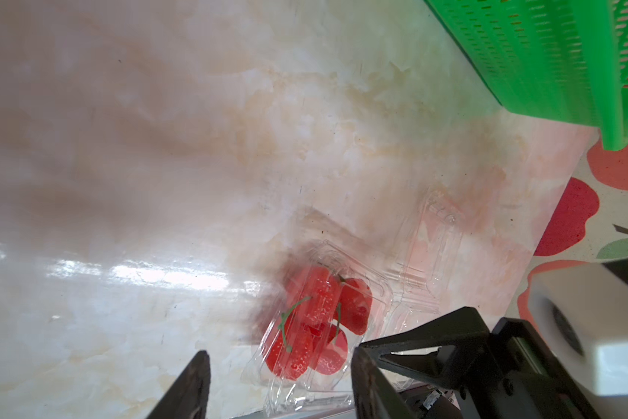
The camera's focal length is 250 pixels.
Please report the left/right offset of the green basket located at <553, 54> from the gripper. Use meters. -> Right by 0.196 m.
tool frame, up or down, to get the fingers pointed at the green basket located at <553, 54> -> Up.
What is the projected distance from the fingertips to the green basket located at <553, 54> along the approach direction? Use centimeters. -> 14.5 cm.
